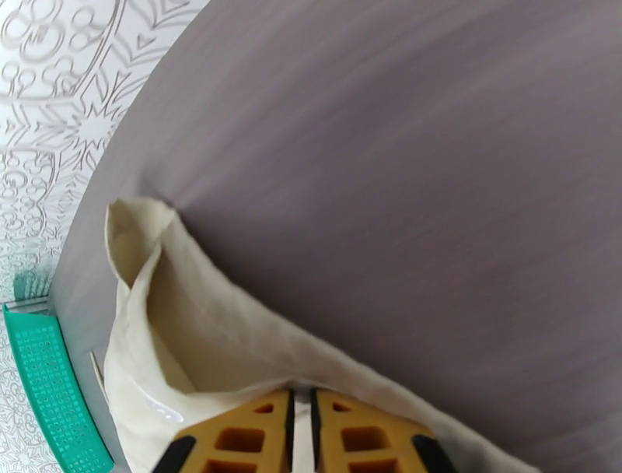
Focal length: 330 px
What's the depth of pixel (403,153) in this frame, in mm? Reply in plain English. From the lens, pixel (403,153) is about 73 mm away.
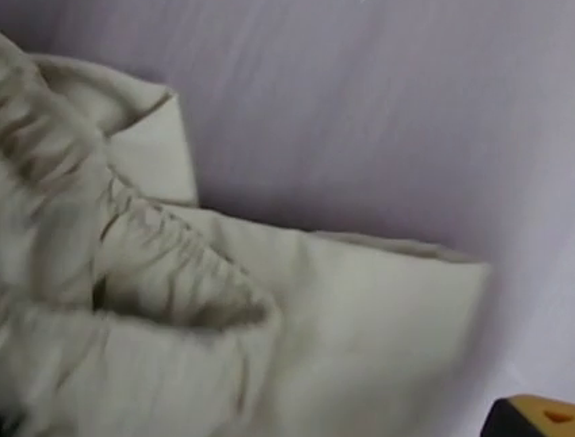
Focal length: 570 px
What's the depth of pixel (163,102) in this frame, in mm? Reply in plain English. From the lens, pixel (163,102) is about 119 mm away.
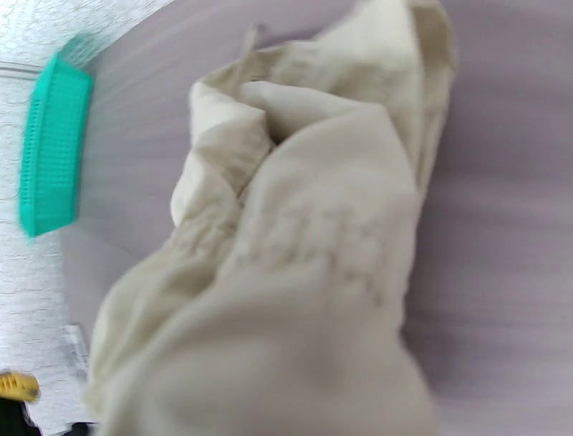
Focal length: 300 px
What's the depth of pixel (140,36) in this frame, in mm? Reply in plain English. From the lens, pixel (140,36) is about 341 mm away.
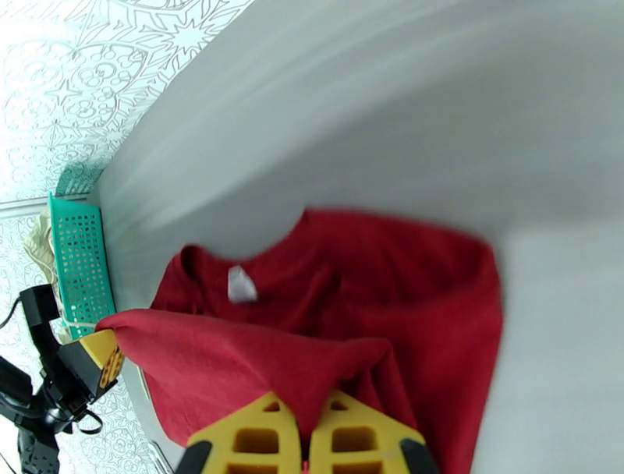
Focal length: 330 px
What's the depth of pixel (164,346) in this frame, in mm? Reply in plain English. From the lens, pixel (164,346) is about 162 mm away.
